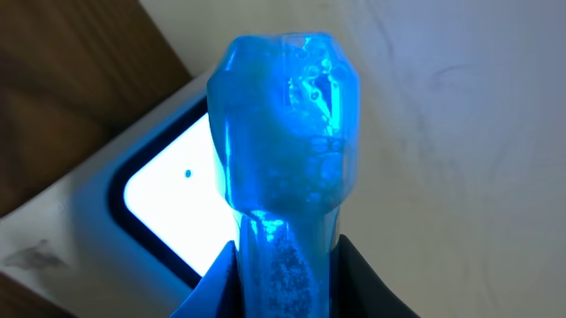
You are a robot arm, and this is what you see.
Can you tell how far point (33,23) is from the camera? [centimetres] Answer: 14.4 centimetres.
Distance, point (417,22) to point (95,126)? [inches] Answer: 7.2 inches.
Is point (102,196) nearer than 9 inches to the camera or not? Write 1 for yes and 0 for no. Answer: 1
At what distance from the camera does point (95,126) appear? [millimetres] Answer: 159 millimetres.
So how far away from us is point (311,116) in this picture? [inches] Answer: 2.8 inches.
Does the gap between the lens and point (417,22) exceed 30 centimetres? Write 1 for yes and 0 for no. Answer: 0
